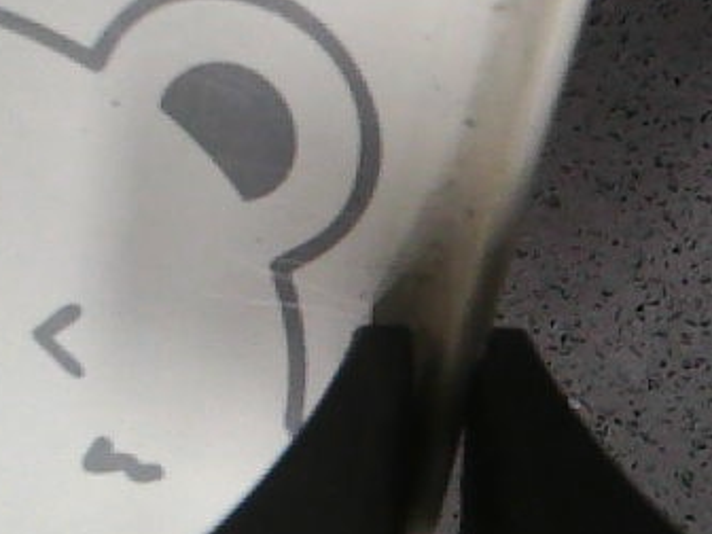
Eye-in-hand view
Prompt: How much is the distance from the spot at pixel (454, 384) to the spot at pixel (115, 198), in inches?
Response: 1.9 inches

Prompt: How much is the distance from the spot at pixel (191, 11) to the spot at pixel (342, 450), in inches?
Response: 2.3 inches

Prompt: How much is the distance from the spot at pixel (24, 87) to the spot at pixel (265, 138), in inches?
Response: 1.2 inches

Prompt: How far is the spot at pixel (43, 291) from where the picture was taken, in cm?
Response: 14.0 centimetres

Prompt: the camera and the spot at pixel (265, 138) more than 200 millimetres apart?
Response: nope

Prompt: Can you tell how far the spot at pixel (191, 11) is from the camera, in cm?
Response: 12.1 centimetres

